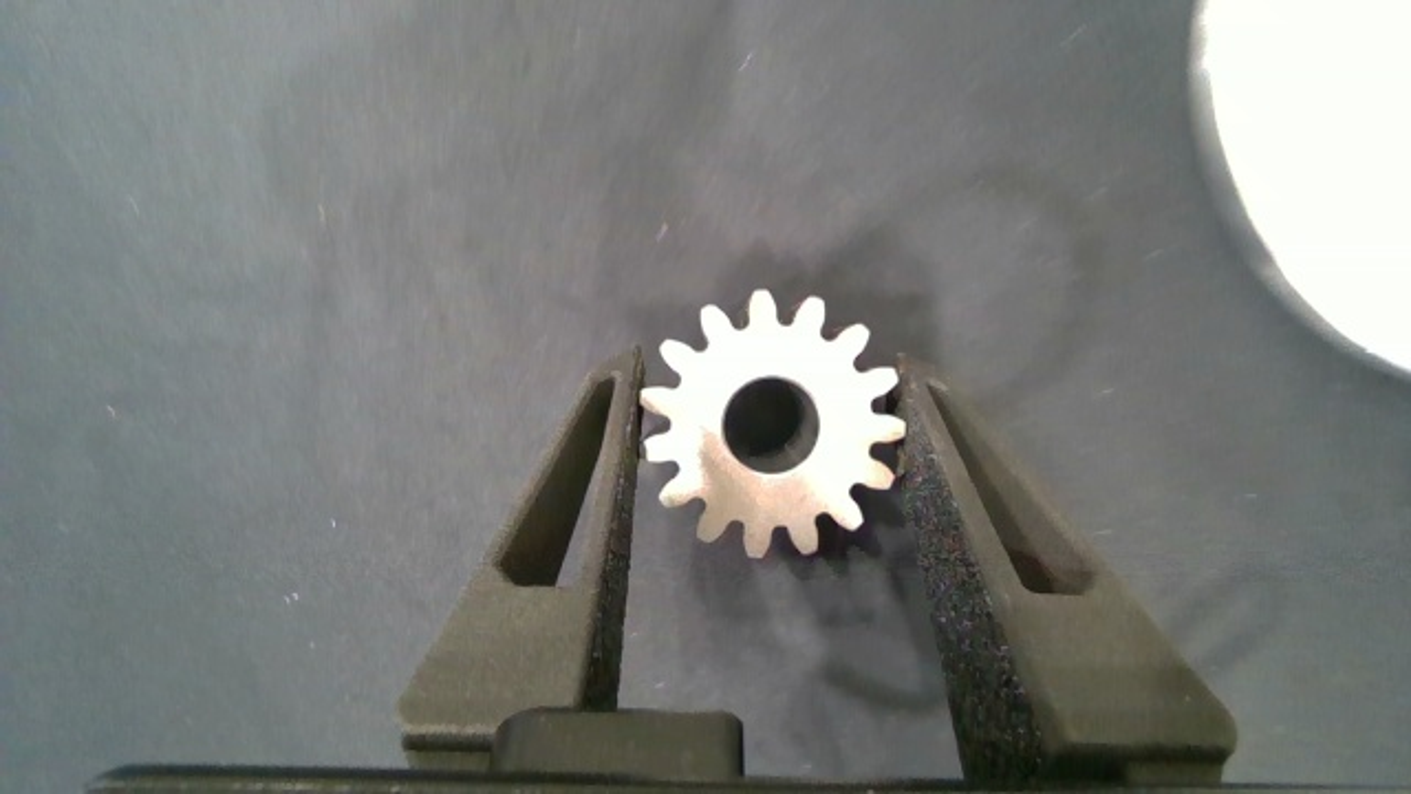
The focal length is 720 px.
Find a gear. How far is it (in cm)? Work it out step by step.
Location: (810, 398)
Edges: (763, 292), (782, 525)
Span in the image = √((782 - 763)² + (525 - 292)²) = 234 px
Physical span ≈ 4.0 cm
Depth = focal length × physical span / span in the image = 720 × 4.0 / 234 = 12.3 cm
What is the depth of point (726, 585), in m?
0.152
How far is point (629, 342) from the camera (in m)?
0.147
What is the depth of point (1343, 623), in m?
0.146
